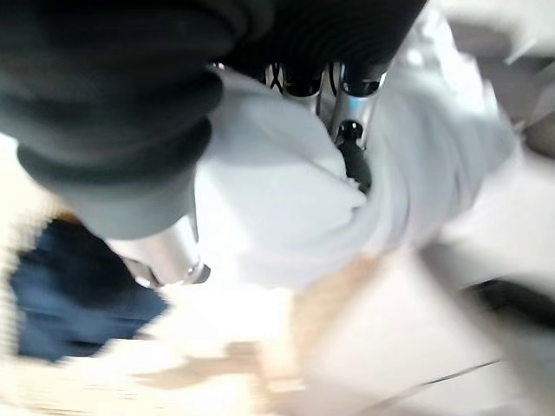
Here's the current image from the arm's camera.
depth diff the point at 457,88 - the point at 408,26 - 11.0 centimeters
distance from the point at 215,162 to the point at 408,26 - 6.9 centimeters
nearest pick (the point at 410,221, the point at 443,84) - the point at 410,221
the point at 284,230 camera depth - 10.5 centimeters
the point at 215,162 vs the point at 453,191 farther - the point at 453,191
direct distance the point at 443,84–the point at 410,221 - 10.6 centimeters
the point at 457,88–the point at 453,191 distance - 8.6 centimeters
